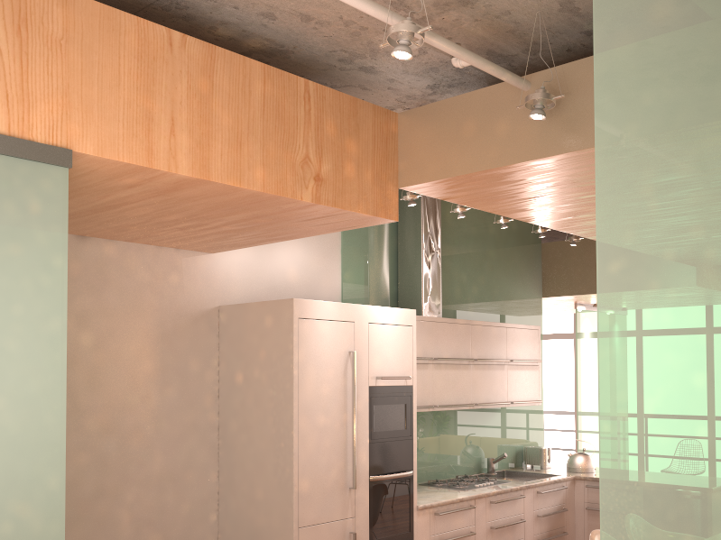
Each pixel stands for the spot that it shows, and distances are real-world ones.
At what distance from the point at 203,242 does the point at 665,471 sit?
3.33 m

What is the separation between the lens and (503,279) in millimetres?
7864

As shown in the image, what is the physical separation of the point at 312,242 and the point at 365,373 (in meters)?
1.23

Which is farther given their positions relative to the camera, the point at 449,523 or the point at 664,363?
the point at 449,523

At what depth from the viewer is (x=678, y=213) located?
218cm

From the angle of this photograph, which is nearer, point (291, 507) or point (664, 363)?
point (664, 363)

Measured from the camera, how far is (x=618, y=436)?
2218 millimetres

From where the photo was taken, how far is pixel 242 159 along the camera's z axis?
11.3ft

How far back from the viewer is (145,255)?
4.88 meters

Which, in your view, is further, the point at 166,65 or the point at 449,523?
the point at 449,523

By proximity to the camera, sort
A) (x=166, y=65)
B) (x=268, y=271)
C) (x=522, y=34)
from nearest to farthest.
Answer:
(x=166, y=65) < (x=522, y=34) < (x=268, y=271)

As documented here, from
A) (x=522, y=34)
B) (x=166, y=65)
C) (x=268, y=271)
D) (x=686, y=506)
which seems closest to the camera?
(x=686, y=506)

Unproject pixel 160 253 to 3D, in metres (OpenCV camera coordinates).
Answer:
(-1.25, -0.10, 4.95)

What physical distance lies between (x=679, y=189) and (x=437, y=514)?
393 centimetres

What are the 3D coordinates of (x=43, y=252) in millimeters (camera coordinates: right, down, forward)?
(-1096, -59, 2743)

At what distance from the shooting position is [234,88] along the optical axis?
3.47 metres

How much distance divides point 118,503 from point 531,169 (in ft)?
9.79

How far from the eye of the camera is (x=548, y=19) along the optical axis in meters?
3.69

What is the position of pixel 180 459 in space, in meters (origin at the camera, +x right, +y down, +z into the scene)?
(-1.14, 1.19, 4.90)

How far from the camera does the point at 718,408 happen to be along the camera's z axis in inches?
80.8

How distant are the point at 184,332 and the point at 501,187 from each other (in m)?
2.18

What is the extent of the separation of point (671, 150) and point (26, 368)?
212 cm

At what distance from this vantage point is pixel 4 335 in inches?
103
